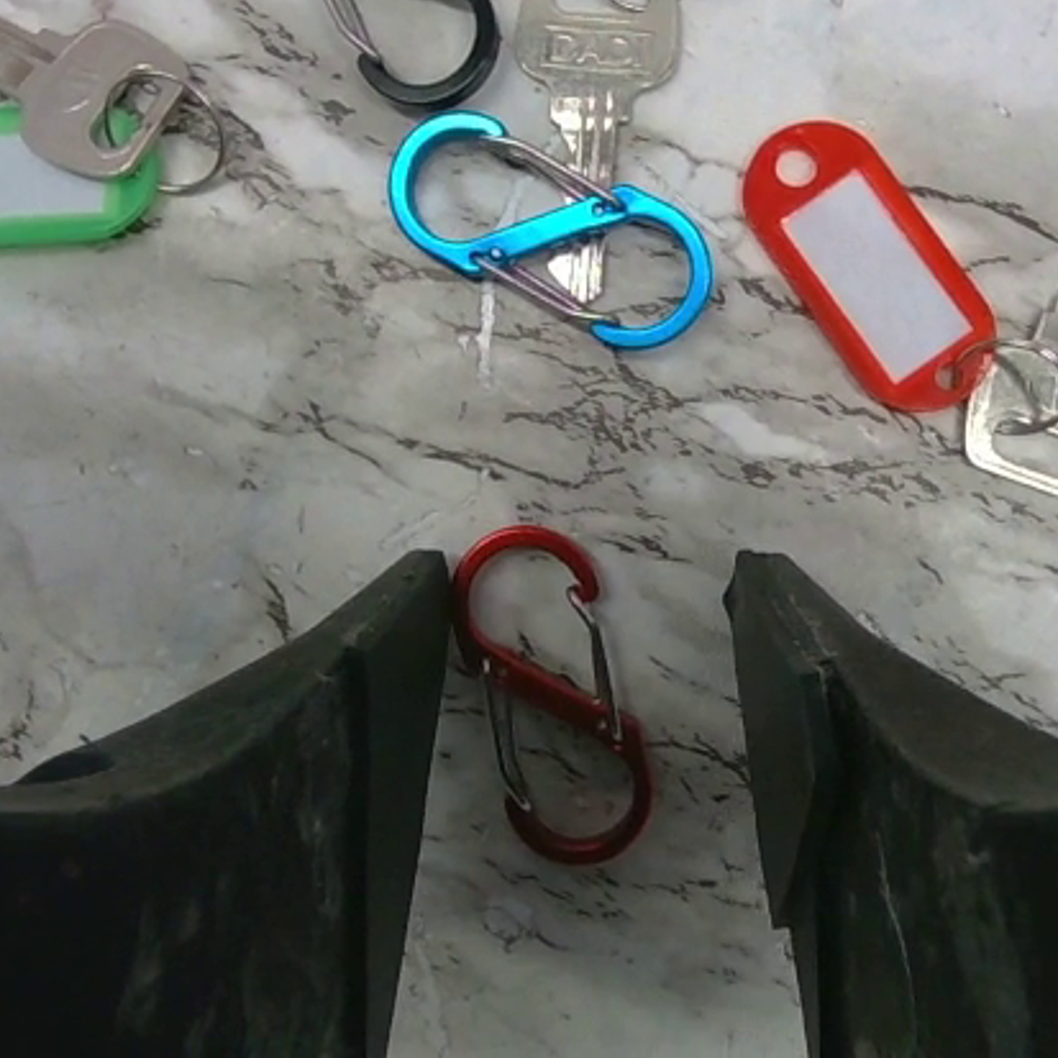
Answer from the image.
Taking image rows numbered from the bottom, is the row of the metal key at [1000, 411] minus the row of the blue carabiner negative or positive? negative
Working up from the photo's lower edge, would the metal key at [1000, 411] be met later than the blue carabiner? no
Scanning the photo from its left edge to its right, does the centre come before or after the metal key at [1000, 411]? before
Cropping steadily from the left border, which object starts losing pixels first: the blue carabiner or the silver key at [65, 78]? the silver key
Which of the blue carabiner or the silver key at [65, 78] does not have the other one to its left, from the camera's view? the silver key
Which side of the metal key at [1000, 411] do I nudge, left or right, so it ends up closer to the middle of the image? right
